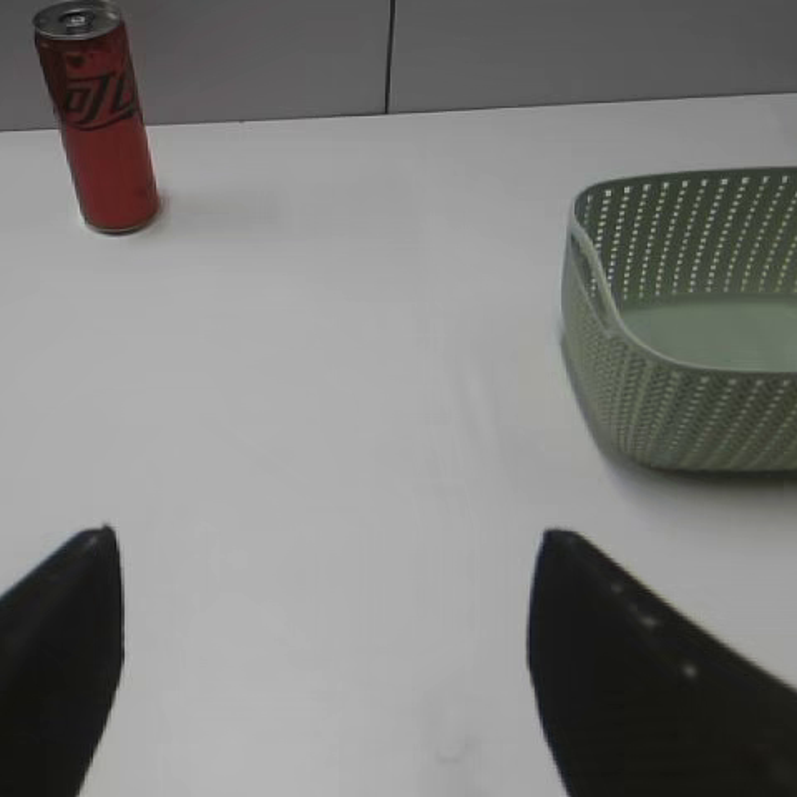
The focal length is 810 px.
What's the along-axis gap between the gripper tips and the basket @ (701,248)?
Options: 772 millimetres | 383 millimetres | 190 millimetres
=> 383 millimetres
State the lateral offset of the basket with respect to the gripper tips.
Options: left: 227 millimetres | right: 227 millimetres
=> right: 227 millimetres
